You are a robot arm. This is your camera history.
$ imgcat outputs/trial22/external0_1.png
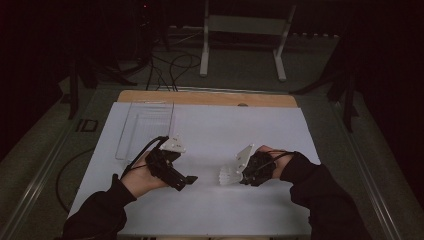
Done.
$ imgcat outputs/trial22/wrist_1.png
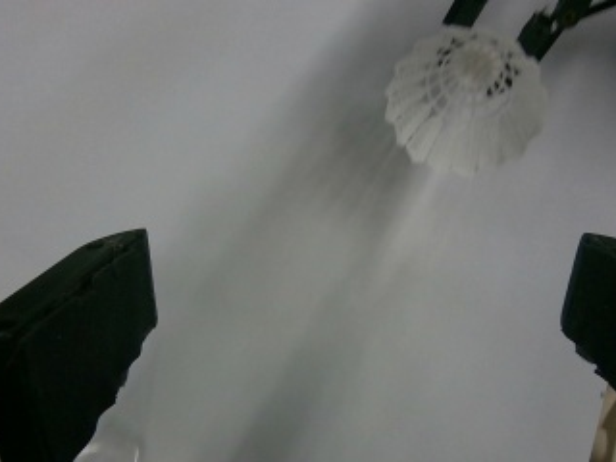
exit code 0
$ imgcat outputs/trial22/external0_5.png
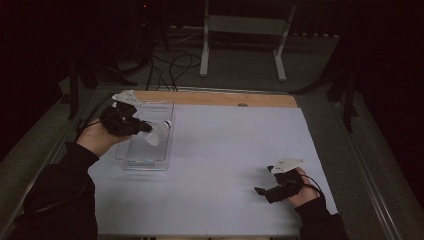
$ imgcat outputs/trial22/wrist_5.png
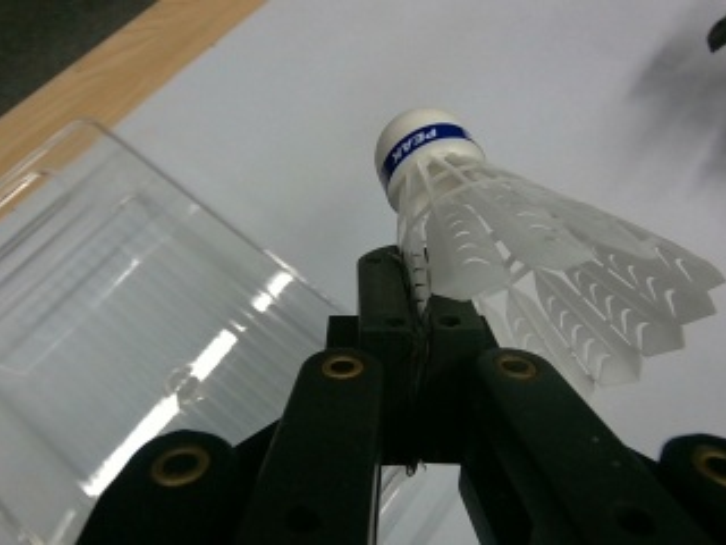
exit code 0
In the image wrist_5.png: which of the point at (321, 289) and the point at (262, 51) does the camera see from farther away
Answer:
the point at (262, 51)
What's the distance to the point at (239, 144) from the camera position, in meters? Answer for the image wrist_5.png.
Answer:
about 0.361 m
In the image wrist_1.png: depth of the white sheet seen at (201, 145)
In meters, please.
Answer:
about 0.275 m
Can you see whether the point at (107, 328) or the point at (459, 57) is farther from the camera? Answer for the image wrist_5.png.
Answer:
the point at (459, 57)
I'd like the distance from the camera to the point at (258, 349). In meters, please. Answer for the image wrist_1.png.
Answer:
about 0.222 m
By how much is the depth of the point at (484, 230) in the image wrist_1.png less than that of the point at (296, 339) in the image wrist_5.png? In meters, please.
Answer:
0.049 m
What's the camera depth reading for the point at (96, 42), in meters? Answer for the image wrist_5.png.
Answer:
about 1.270 m
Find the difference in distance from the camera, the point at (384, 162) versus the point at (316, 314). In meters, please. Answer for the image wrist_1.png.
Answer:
about 0.043 m
